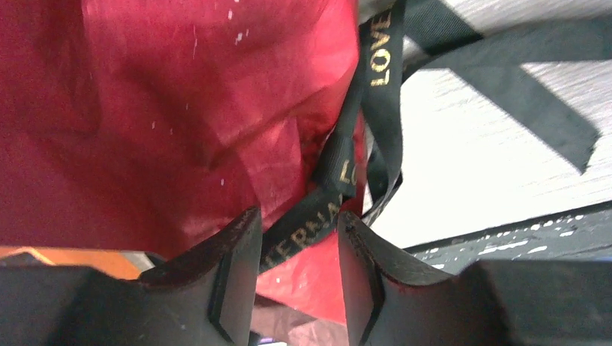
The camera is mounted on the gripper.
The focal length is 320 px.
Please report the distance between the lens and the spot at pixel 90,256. 30.8 cm.
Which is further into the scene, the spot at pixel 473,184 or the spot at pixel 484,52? The spot at pixel 473,184.
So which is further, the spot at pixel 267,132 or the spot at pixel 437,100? The spot at pixel 437,100.
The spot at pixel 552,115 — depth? 20.8 cm.
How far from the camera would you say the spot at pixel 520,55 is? 18.8 cm.
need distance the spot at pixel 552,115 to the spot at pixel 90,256 39.9 cm.
